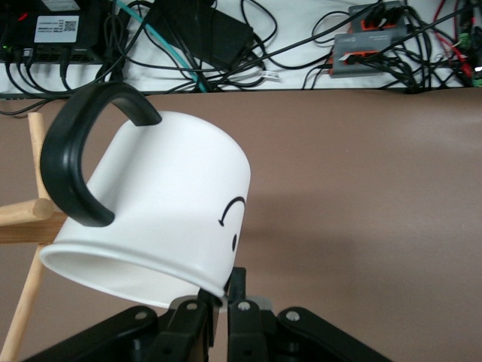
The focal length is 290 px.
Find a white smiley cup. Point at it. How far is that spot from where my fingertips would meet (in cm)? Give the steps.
Where the fingertips would meet: at (225, 294), depth ≈ 16.4 cm
White smiley cup: at (147, 235), depth ≈ 12.0 cm
Forward = object depth − fingertip depth = 12.0 − 16.4 = -4.4 cm
Right of the fingertips ≈ -2.9 cm
Down from the fingertips ≈ -4.1 cm
Total distance = √(forward² + right² + down²) = √((-4.4)² + (-2.9)² + (-4.1)²) = 6.7 cm
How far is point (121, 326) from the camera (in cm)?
10.4
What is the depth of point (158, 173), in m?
0.13
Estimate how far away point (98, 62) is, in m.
0.53
